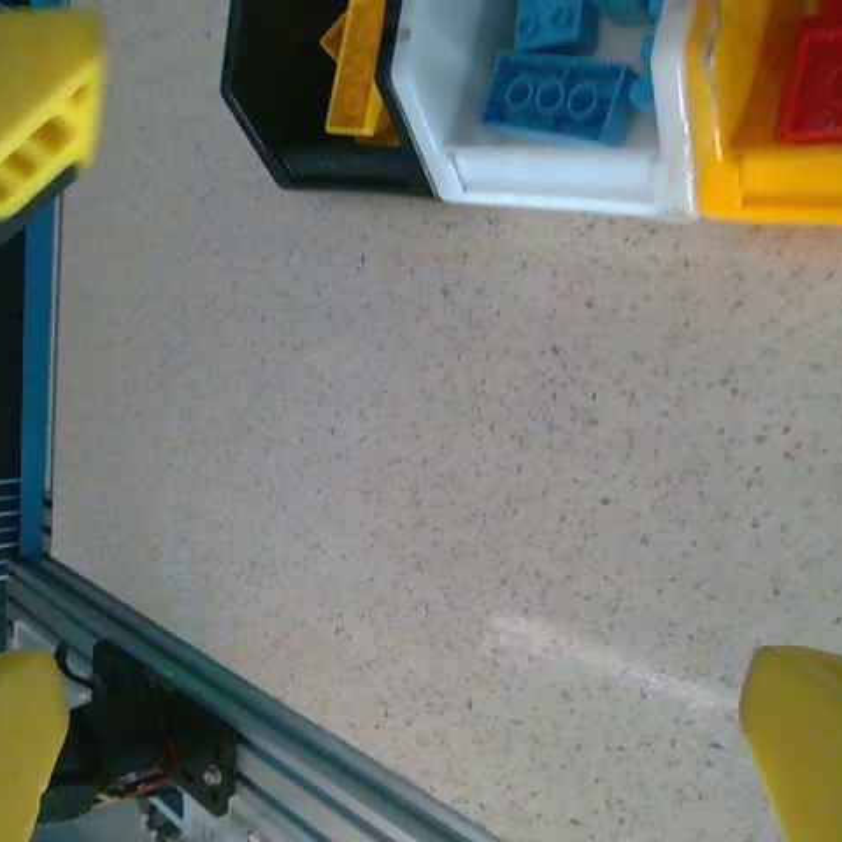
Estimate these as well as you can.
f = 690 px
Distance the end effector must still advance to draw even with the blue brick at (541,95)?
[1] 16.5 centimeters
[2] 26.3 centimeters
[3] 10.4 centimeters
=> [2]
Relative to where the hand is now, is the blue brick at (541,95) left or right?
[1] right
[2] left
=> [1]
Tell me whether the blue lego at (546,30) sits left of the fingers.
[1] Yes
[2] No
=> [2]
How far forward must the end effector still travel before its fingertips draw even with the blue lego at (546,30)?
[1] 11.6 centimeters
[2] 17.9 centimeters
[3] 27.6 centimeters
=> [3]
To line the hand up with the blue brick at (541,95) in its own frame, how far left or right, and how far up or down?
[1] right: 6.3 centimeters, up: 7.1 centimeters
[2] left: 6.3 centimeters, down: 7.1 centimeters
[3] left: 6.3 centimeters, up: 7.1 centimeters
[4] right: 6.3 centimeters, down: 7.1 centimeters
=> [1]
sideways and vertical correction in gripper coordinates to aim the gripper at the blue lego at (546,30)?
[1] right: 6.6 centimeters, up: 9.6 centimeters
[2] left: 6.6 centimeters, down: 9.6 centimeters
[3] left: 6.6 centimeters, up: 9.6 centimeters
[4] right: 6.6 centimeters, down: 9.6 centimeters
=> [1]
